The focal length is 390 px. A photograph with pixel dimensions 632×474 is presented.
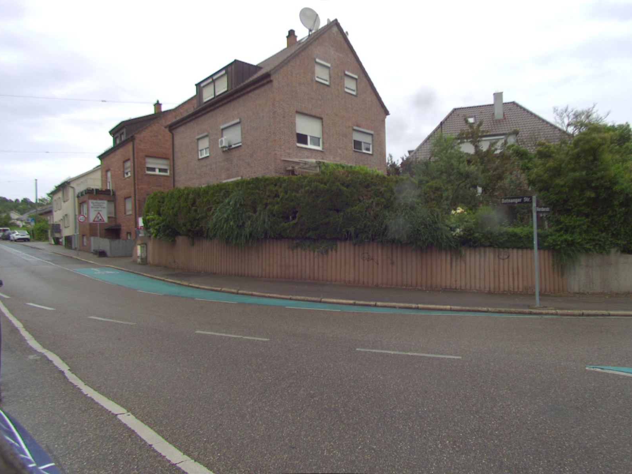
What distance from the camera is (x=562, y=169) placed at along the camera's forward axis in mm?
13263

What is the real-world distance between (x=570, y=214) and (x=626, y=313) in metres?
4.98

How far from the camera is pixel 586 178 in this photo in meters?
13.3

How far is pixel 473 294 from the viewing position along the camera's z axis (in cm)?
1303

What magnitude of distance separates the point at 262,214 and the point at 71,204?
34.1 metres

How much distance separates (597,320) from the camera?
895cm

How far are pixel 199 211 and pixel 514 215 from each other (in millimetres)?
16940

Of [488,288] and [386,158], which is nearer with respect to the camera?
[488,288]

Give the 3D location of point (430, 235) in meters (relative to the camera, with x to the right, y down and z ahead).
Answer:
(4.03, -0.04, 13.72)

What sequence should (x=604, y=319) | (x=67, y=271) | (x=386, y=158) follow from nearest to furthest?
(x=604, y=319)
(x=67, y=271)
(x=386, y=158)

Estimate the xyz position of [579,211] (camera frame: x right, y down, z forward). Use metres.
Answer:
(9.34, -0.87, 13.68)

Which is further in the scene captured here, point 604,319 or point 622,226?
point 622,226

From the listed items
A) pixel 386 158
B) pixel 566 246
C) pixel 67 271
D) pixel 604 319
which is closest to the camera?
pixel 604 319

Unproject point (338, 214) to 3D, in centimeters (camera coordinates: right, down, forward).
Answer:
(83, -82, 1462)

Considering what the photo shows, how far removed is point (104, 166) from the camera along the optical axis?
35.9 meters

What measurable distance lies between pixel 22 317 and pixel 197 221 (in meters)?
9.33

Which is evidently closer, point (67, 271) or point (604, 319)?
point (604, 319)

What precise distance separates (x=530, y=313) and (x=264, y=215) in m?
9.56

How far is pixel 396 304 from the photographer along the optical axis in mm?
10576

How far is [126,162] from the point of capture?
104 ft

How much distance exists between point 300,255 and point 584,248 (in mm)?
10366

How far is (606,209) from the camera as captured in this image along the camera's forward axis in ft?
44.7

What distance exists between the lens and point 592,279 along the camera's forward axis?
46.6 feet
